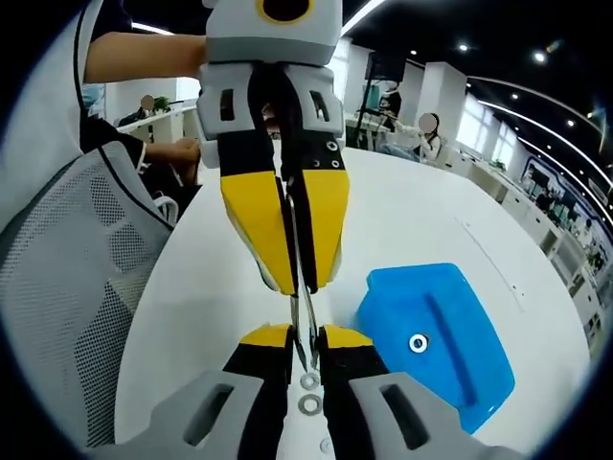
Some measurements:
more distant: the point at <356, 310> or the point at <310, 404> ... point at <356, 310>
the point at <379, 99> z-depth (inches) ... 58.4
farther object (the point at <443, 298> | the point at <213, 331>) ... point at <443, 298>
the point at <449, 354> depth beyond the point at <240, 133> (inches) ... 2.9
